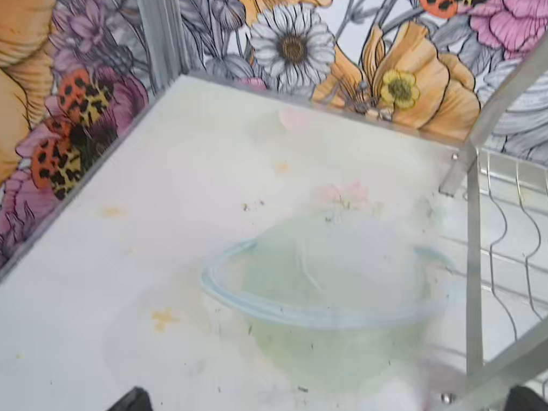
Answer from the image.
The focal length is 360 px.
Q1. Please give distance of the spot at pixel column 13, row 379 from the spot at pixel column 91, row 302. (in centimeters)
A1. approx 7.3 cm

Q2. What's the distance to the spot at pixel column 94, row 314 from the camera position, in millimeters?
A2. I'd estimate 359 mm.

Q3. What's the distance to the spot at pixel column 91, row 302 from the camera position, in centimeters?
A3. I'd estimate 36.6 cm.

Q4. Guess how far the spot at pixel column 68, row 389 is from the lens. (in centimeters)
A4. That's 32.2 cm.

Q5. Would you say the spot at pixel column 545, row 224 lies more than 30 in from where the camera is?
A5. No.

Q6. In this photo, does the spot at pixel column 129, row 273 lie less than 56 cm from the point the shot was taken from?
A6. Yes.

